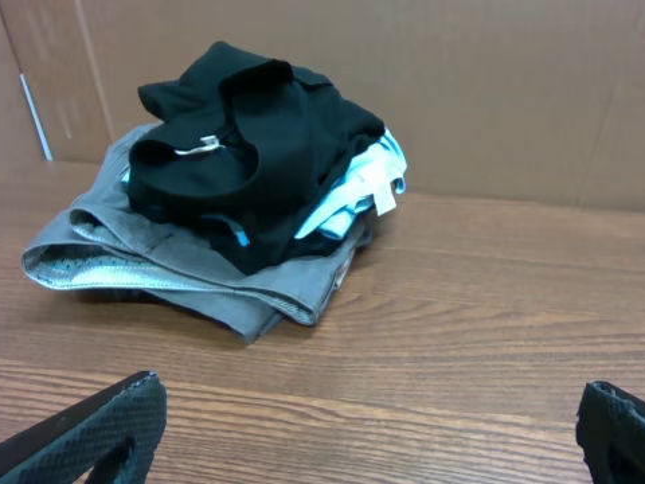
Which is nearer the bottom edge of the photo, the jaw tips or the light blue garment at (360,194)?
The jaw tips
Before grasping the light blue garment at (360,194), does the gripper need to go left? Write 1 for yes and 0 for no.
1
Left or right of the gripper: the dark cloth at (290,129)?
Left
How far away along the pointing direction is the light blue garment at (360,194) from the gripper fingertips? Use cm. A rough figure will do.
Around 29 cm
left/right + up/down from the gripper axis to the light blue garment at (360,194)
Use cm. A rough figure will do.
Left: 1 cm and down: 6 cm
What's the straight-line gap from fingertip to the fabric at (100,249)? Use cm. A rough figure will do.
Around 33 cm
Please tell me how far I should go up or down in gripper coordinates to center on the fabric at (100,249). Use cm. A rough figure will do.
Down: 8 cm
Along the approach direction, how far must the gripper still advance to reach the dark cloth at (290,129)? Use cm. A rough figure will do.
Around 28 cm
